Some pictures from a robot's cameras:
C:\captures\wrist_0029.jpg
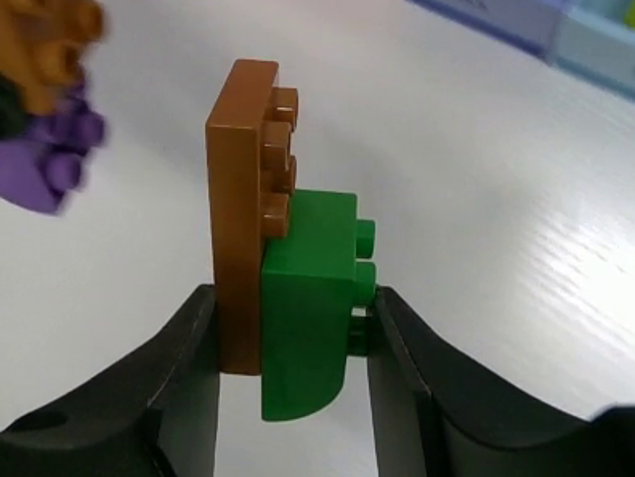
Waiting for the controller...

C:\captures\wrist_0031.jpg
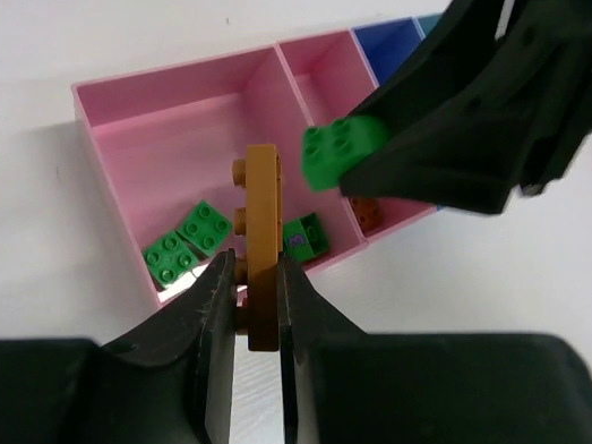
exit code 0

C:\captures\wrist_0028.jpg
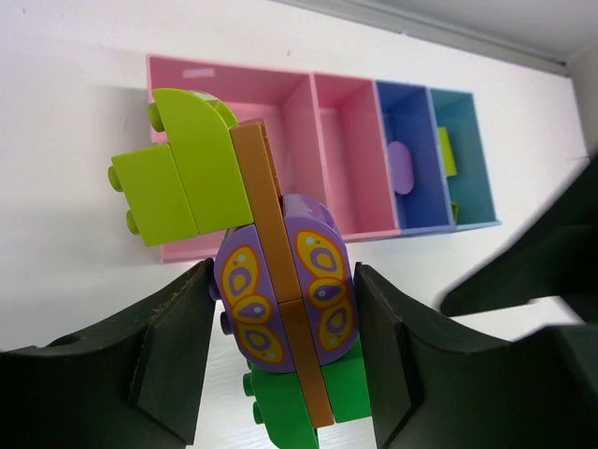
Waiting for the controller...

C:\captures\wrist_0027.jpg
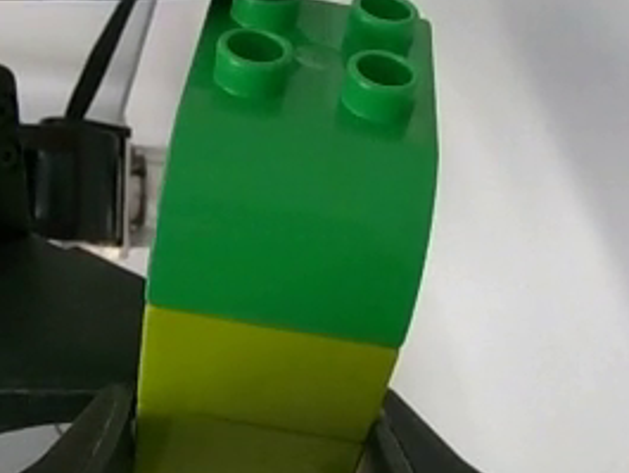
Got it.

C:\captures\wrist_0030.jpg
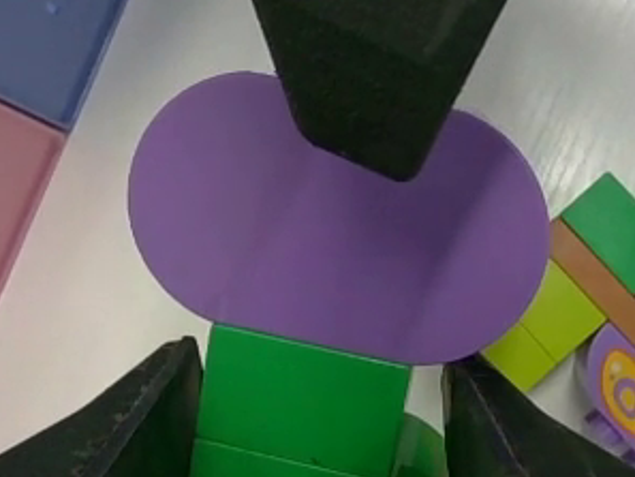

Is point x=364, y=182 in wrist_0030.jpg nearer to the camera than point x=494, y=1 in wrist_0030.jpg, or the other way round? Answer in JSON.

{"result": "point x=494, y=1 in wrist_0030.jpg"}

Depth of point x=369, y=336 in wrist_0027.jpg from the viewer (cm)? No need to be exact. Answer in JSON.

{"result_cm": 11}

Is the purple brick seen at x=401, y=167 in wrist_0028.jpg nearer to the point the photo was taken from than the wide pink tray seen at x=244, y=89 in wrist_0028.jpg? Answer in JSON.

{"result": false}

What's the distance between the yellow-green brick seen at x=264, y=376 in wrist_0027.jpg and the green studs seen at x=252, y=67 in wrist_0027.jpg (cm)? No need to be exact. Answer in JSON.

{"result_cm": 4}

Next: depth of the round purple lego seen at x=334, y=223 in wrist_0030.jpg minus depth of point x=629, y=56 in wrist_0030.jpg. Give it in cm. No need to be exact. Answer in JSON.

{"result_cm": -15}

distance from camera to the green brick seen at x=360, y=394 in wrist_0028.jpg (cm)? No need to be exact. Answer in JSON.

{"result_cm": 15}

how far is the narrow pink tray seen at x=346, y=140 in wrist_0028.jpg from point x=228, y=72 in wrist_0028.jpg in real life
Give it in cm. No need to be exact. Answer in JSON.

{"result_cm": 16}

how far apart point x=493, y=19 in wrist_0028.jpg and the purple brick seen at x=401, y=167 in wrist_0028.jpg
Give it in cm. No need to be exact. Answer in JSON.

{"result_cm": 38}

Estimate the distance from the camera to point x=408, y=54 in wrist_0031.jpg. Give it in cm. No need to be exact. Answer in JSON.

{"result_cm": 41}

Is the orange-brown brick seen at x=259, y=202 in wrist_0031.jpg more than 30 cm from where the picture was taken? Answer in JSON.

{"result": false}

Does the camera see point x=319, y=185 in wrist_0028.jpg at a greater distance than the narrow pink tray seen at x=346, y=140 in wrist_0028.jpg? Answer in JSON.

{"result": false}

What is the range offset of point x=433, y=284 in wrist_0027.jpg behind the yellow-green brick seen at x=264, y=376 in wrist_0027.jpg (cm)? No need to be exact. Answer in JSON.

{"result_cm": 30}

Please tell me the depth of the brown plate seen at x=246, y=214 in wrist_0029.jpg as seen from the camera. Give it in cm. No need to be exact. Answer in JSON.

{"result_cm": 12}

